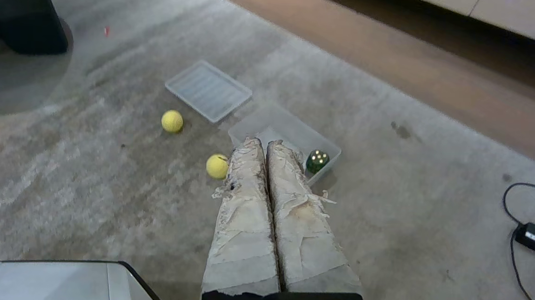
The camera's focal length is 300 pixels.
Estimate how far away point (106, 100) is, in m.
1.044
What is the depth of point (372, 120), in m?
0.939
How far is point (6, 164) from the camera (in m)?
0.912
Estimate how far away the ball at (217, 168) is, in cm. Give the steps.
Actual span ≈ 6.6 cm
Edge pixels: (217, 154), (217, 178)
Apparent span = 178 − 154 = 24 px
Distance from the camera = focal length × actual span / apparent span = 300 × 6.6 / 24 = 82.5 cm
